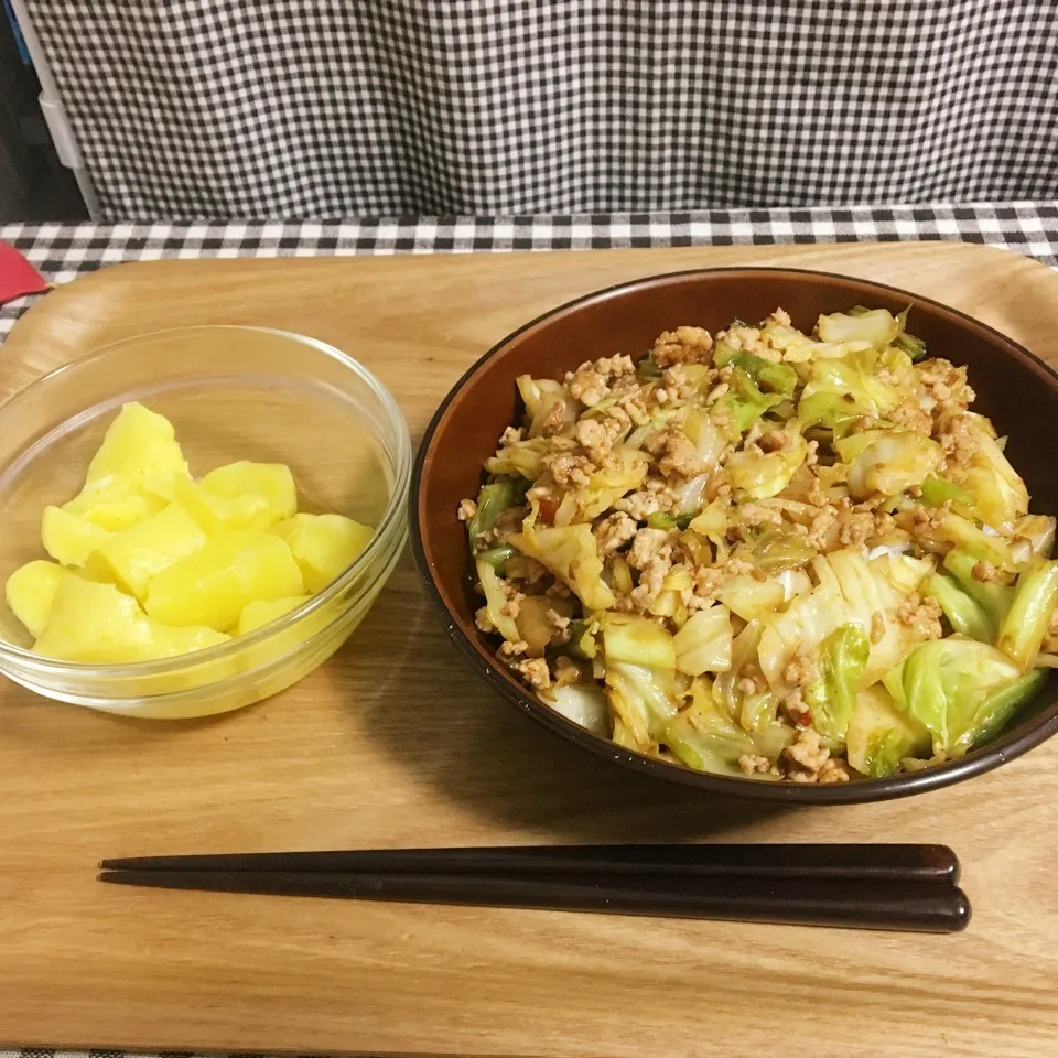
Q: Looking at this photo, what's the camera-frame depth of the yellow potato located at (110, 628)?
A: 41 cm
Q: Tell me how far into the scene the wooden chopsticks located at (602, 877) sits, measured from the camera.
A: 39 cm
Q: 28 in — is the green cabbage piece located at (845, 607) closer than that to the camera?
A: yes
